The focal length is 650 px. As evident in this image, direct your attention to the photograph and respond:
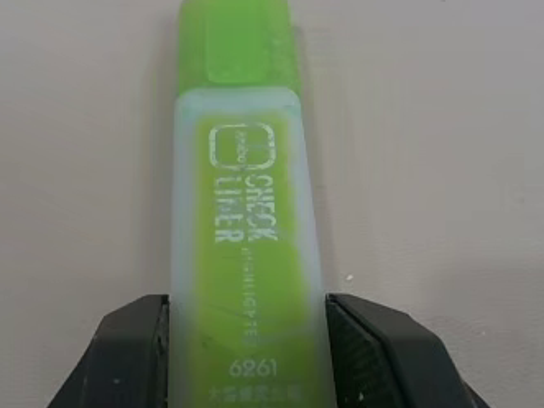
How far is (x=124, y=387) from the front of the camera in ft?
0.224

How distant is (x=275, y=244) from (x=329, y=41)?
65mm

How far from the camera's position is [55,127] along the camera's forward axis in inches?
5.14

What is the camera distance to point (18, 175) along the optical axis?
0.404 feet

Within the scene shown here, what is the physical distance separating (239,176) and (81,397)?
0.176ft

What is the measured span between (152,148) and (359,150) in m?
0.040

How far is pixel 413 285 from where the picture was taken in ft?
0.371

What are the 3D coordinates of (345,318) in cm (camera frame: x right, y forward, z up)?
(1.0, 8.8, -1.5)

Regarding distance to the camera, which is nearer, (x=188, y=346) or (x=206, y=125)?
(x=188, y=346)

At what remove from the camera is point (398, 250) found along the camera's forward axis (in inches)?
4.61

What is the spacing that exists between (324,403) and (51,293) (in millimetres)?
50

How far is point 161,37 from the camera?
0.147 m

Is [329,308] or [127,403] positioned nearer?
[127,403]

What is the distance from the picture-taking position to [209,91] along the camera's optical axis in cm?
12.6

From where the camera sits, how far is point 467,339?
0.357 feet

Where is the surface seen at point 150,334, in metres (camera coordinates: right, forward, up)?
(-0.015, 0.078, -0.016)

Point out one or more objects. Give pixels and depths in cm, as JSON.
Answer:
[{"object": "green marker", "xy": [245, 282], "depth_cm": 9.8}]

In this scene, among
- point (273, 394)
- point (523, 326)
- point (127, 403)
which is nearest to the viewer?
point (127, 403)
